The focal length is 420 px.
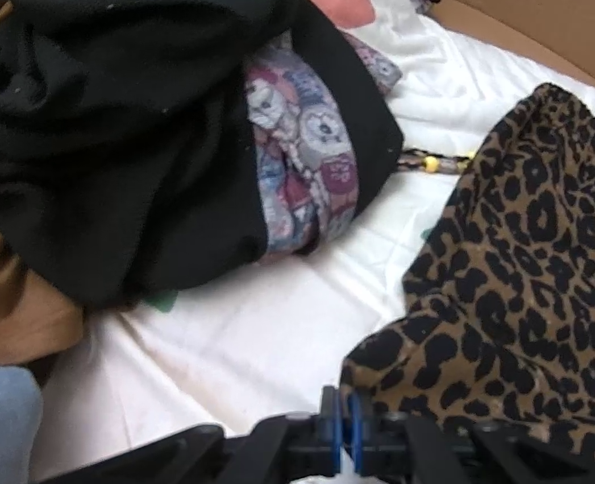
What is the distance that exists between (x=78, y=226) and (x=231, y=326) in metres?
0.092

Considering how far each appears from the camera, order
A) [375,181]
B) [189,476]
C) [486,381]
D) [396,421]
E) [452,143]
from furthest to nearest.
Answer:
[452,143]
[375,181]
[486,381]
[396,421]
[189,476]

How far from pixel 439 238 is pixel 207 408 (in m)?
0.156

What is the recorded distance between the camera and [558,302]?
21.9 cm

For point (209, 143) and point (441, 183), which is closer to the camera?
point (209, 143)

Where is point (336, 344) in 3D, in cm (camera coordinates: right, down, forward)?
(2.0, 5.3, 21.3)

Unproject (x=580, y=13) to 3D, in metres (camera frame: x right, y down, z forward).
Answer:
(0.321, -0.288, 0.362)

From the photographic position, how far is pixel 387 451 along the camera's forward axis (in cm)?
8.8

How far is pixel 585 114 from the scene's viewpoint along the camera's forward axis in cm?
29.4

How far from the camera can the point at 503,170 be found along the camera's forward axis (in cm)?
26.8

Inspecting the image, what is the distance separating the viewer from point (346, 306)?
223mm

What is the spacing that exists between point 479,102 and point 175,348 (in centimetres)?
29.5

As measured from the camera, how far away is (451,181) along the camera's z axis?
0.276m

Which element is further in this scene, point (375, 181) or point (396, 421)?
point (375, 181)

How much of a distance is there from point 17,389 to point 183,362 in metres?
0.085

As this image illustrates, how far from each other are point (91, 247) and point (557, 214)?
0.284 m

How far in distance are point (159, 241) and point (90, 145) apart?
58 mm

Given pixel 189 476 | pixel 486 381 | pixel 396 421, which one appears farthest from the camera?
pixel 486 381

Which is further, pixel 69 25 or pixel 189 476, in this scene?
pixel 69 25

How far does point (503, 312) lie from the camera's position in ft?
0.717

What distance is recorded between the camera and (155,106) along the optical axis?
0.172 meters

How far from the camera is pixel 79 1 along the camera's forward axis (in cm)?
15.1

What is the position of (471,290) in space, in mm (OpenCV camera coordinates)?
(99, 26, 224)
